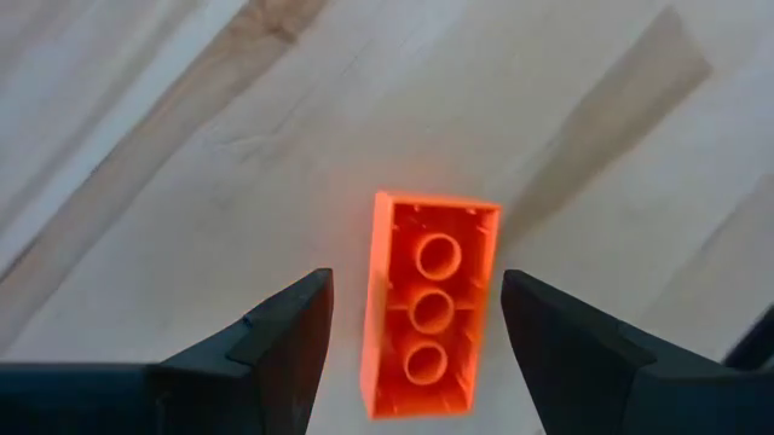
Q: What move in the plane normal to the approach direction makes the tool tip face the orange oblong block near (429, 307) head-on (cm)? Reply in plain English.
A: Translate 0.2 cm to the right and 0.8 cm down.
